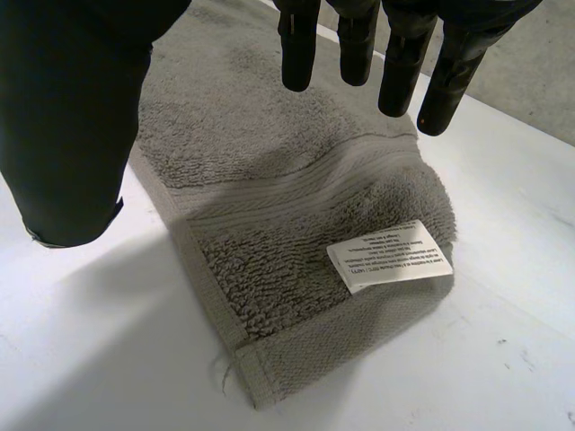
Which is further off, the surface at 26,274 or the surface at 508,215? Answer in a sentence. Comparing how far the surface at 26,274 and the surface at 508,215 are from the camera, the farther is the surface at 508,215.
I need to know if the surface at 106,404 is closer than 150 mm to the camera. yep
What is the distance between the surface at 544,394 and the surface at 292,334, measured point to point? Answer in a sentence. A straight line from the surface at 544,394 to the surface at 292,334 would be 111 mm long.
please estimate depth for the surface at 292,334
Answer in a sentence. As far as I can tell, the surface at 292,334 is 130 mm from the camera.
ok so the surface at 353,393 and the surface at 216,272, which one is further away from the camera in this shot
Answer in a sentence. Comparing the surface at 353,393 with the surface at 216,272, the object at greater depth is the surface at 216,272.
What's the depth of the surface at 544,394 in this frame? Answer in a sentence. The camera's distance to the surface at 544,394 comes out to 147 mm.
